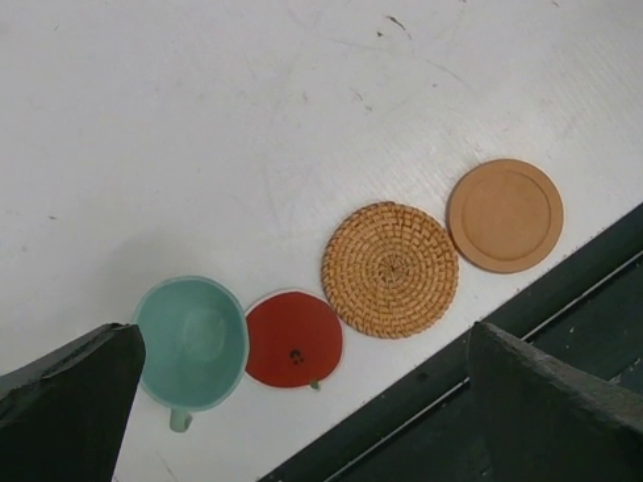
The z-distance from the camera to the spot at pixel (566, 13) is 18.4 inches.
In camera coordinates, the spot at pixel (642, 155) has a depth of 18.1 inches.
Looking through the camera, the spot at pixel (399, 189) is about 18.2 inches away.
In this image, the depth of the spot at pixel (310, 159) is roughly 18.3 inches.
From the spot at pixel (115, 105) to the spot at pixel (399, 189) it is 9.5 inches.
